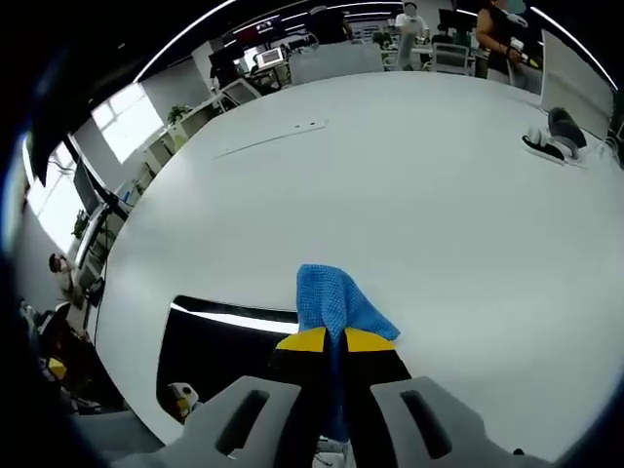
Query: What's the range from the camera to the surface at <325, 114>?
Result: I'd say 42.4 centimetres.
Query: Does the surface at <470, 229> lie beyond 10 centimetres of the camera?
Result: Yes.
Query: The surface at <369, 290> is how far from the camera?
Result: Maybe 16.2 centimetres.
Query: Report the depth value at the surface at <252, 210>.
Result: Depth: 26.8 centimetres.
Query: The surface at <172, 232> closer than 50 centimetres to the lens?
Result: Yes.
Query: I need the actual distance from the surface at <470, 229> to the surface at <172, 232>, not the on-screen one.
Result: It's about 44.9 centimetres.
